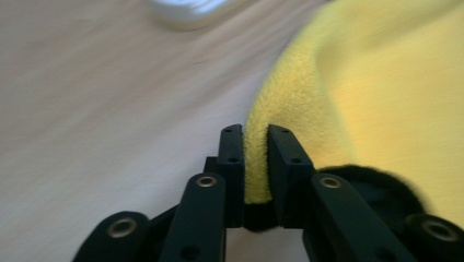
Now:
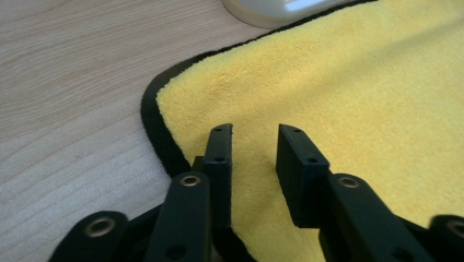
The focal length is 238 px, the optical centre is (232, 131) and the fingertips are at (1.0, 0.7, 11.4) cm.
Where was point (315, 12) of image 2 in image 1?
[224, 9]
